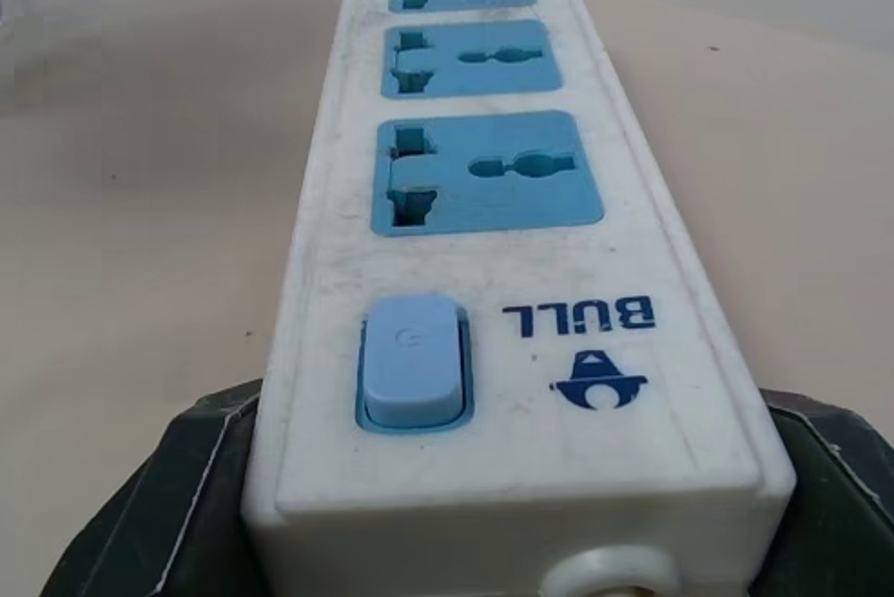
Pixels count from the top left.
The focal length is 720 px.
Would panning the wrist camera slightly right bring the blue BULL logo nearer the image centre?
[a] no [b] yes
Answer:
b
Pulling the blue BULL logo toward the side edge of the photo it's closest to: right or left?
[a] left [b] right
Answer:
b
